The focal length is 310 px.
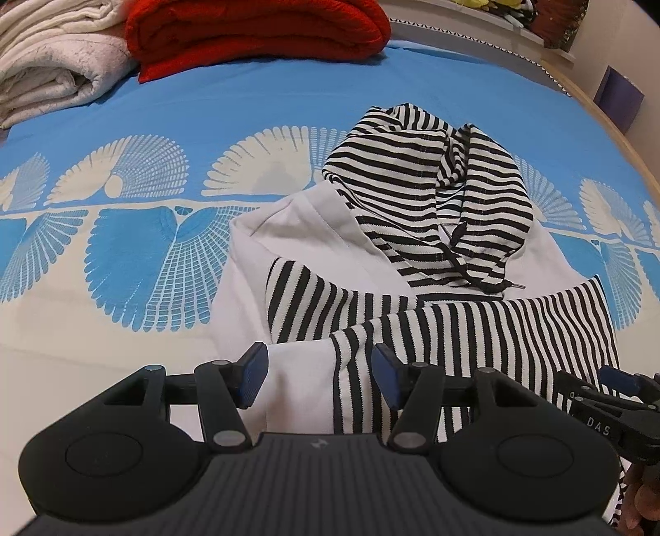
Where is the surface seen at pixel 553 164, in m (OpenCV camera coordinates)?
(0.440, -0.212, 0.433)

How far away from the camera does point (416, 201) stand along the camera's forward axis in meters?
0.345

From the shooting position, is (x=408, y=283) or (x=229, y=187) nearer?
(x=408, y=283)

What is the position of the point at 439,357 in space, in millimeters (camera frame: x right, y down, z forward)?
(97, 67, 234)

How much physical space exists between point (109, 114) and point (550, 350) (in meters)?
0.800

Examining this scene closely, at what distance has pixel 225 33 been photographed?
456 mm

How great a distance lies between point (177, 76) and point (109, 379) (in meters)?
0.596

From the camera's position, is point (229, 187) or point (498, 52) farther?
point (498, 52)

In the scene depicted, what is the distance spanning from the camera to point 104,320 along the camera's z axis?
257mm

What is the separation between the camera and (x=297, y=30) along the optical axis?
46.9 cm

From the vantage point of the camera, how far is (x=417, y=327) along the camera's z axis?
24.5 centimetres

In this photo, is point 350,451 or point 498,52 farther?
point 498,52

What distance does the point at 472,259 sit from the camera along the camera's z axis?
0.305m

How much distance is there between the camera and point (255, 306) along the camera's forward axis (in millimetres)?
266

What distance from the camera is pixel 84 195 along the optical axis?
0.338 m

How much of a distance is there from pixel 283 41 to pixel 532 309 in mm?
645

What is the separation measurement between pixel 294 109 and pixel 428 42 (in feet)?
1.966
